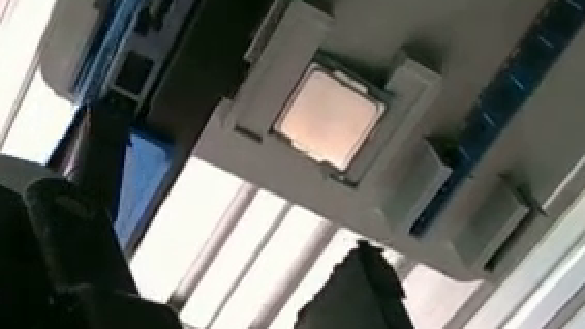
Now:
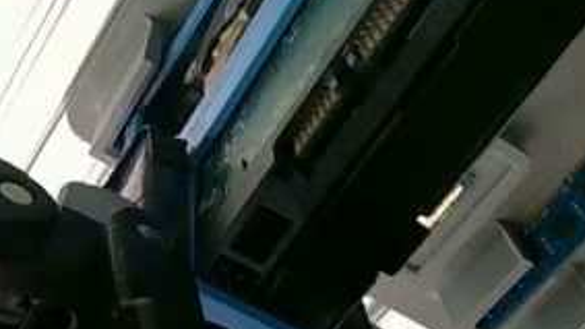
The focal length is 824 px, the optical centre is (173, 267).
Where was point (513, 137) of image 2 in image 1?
[425, 59]
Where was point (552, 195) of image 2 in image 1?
[470, 109]
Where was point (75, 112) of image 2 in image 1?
[46, 66]
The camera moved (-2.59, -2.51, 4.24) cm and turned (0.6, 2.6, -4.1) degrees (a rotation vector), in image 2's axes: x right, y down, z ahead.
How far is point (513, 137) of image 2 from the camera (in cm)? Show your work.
In image 1: (425, 59)
Lens distortion: small
Without the rotation = (425, 59) rotated by (-0.6, -2.6, 4.1) degrees = (398, 88)
Shift in x = 398 - 513 = -115 px
Pixels from centre = 398 - 173 = 225 px
Depth = (focal length * move right - pixels from centre * move ahead) / shift = (824 * (-2.59) - 225 * 4.24) / (-115) = (-2134.16 - 954) / (-115) = -3088.16 / (-115) = 26.9 cm
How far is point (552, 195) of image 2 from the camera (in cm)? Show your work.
In image 1: (470, 109)
Lens distortion: small
Without the rotation = (470, 109) rotated by (-0.6, -2.6, 4.1) degrees = (438, 140)
Shift in x = 438 - 552 = -114 px
Pixels from centre = 438 - 173 = 265 px
Depth = (focal length * move right - pixels from centre * move ahead) / shift = (824 * (-2.59) - 265 * 4.24) / (-114) = (-2134.16 - 1123.6) / (-114) = -3257.76 / (-114) = 28.6 cm
